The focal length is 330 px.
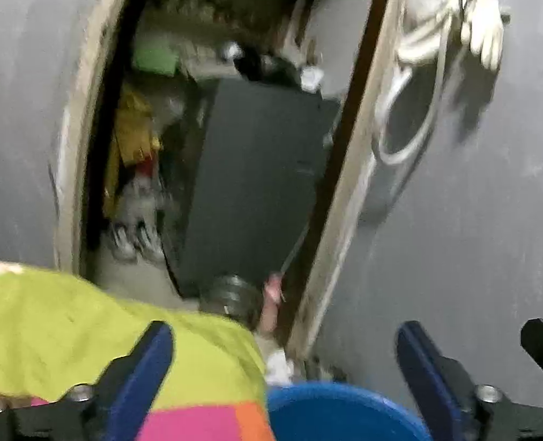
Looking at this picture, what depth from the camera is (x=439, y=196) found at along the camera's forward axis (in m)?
0.735

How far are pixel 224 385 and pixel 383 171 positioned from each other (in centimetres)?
76.9

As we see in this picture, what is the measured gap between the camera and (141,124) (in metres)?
1.490

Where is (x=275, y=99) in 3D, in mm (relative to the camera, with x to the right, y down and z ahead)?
(13, -417, 1083)

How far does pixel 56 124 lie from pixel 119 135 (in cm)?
93.4

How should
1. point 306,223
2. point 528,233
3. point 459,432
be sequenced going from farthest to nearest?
point 306,223, point 528,233, point 459,432

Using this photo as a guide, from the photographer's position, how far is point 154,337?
10.0 centimetres

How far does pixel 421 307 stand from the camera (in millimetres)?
738

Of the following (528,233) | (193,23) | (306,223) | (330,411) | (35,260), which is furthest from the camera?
(193,23)

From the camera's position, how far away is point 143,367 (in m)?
0.086

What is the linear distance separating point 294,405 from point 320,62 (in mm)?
1477

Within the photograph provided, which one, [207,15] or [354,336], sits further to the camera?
[207,15]

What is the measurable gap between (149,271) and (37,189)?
2.733 feet

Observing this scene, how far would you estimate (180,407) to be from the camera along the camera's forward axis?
22.4 cm

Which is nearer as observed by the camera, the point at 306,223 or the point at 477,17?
the point at 477,17

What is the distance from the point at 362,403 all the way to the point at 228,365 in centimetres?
26.2

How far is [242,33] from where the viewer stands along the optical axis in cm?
175.9

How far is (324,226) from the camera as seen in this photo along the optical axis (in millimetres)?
945

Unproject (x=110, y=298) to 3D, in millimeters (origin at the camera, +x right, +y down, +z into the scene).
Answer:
(-187, 88, 341)

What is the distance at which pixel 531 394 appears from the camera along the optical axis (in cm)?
41.4

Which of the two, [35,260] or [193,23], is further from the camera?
[193,23]

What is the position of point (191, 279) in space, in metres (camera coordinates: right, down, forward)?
(-0.301, 0.219, 1.198)

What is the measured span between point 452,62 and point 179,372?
90.6 centimetres
